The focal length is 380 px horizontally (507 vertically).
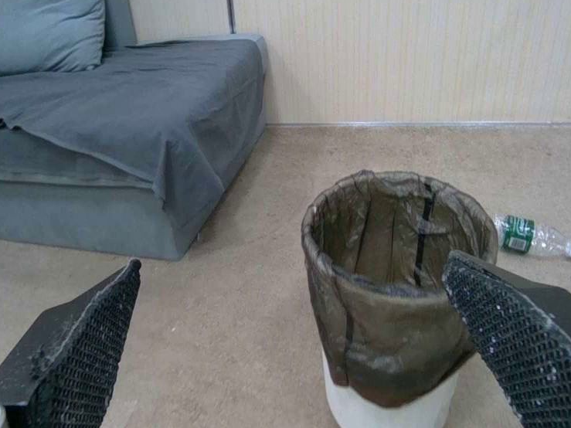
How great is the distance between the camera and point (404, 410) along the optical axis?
0.522 m

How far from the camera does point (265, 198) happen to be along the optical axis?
1184 mm

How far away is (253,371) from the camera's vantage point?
71.6cm

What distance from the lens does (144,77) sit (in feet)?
3.590

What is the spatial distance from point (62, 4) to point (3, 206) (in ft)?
1.878

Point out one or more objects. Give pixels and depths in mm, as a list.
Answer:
- trash bin (387,357): 470 mm

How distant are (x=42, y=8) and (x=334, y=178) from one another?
1092 mm

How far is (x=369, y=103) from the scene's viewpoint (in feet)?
4.914

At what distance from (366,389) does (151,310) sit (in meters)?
0.548

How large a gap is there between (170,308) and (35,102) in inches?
22.84

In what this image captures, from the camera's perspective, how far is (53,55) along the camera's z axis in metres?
1.265

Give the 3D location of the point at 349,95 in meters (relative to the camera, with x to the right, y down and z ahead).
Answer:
(0.247, -0.344, 1.505)

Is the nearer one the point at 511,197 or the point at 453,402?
the point at 453,402

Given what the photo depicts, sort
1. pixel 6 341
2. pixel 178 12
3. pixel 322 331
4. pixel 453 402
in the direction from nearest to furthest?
pixel 322 331
pixel 453 402
pixel 6 341
pixel 178 12

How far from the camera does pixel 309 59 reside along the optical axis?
1.490m

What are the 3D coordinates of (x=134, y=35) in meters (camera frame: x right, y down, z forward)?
(-0.617, -0.546, 1.534)

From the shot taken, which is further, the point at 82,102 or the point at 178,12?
the point at 178,12

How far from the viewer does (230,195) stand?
4.000ft
